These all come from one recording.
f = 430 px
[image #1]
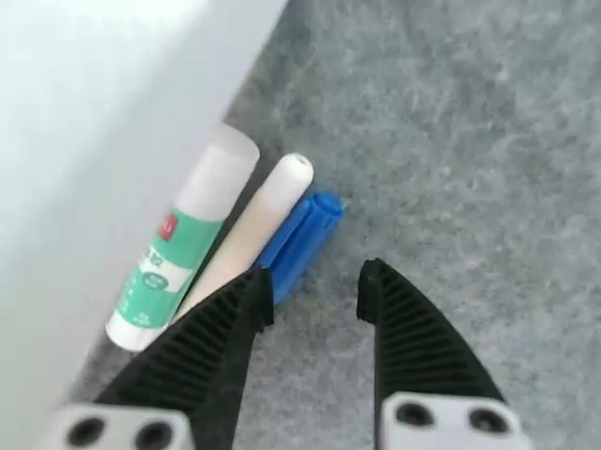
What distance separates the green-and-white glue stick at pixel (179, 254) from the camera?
12.6 cm

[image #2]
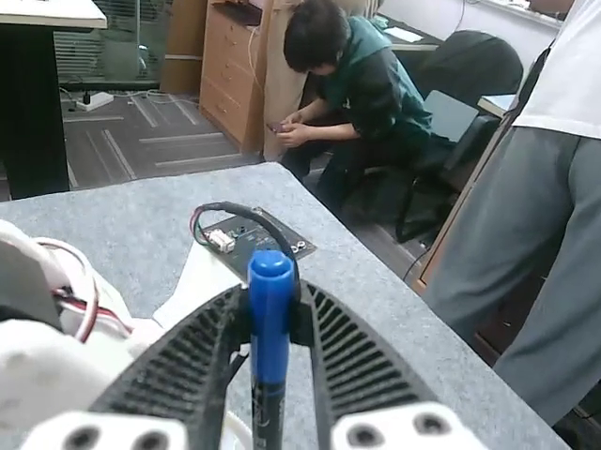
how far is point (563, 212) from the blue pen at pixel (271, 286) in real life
78.3 cm

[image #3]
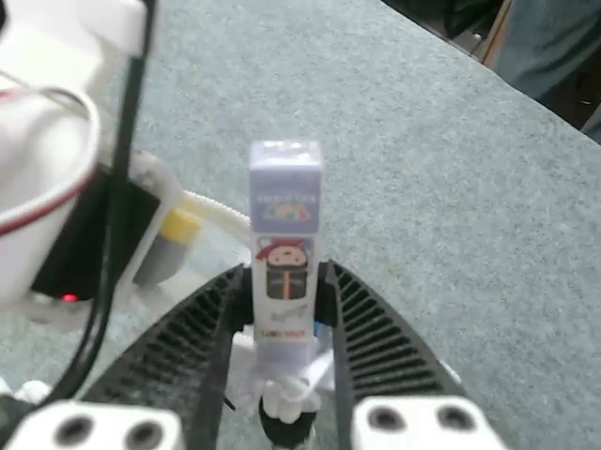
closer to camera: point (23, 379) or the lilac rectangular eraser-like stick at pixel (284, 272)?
the lilac rectangular eraser-like stick at pixel (284, 272)

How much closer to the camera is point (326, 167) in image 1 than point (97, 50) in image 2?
186.0 cm

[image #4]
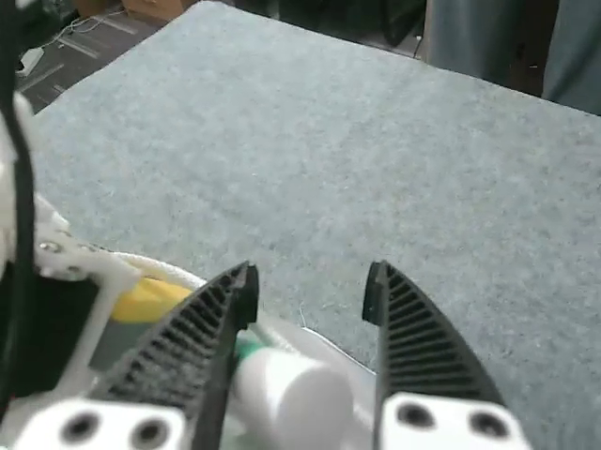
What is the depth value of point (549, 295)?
31.2 cm

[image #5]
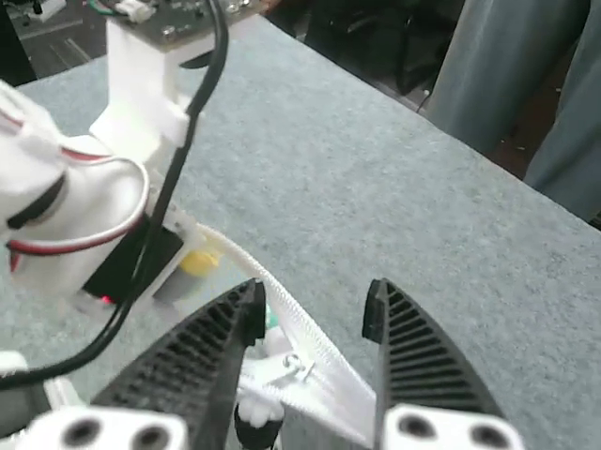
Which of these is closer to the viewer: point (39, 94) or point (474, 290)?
point (474, 290)

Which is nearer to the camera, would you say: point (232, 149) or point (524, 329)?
point (524, 329)

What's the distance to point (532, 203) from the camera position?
45.3 cm

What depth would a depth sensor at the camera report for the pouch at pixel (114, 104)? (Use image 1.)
11.7 cm

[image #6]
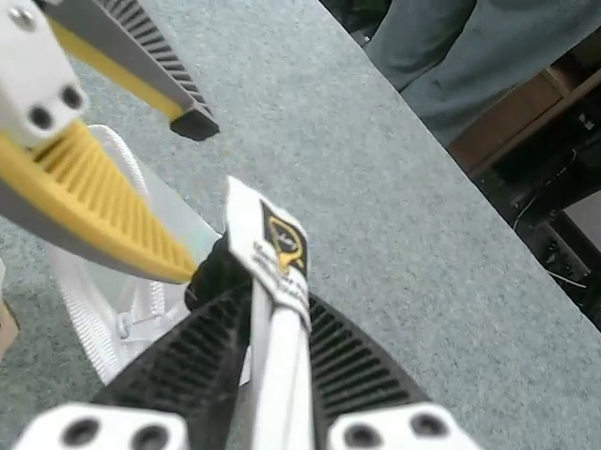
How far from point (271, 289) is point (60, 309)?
26.6 cm

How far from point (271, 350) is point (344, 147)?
39.8 cm

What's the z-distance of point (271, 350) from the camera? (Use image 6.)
9.4 cm

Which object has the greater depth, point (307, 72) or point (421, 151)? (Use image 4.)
point (307, 72)

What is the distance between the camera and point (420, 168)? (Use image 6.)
49.8 cm

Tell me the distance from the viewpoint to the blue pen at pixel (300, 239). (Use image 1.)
13.5 cm

